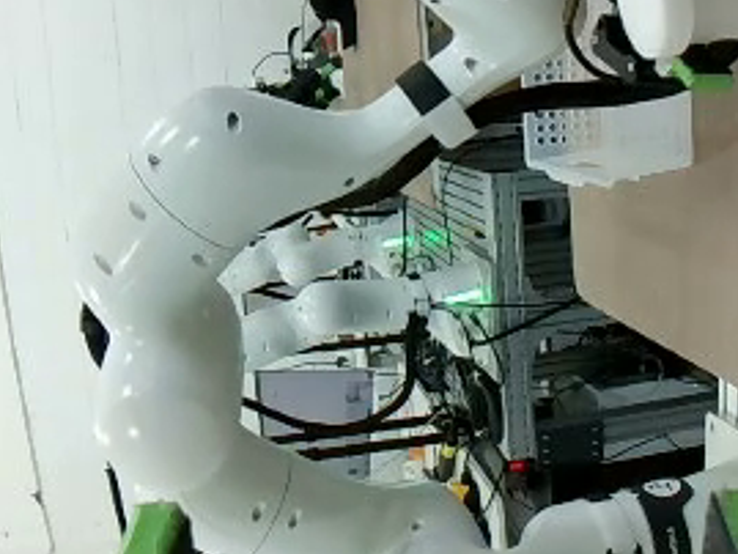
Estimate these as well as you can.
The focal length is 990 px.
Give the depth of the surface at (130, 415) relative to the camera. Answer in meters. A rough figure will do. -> About 0.68 m.
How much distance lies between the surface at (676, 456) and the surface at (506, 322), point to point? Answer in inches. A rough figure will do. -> About 32 in.
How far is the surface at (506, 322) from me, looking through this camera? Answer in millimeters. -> About 1915 mm.
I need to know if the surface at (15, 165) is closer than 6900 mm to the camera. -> Yes.
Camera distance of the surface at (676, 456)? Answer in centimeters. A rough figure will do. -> About 243 cm.
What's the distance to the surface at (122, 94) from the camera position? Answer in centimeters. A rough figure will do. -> About 462 cm.
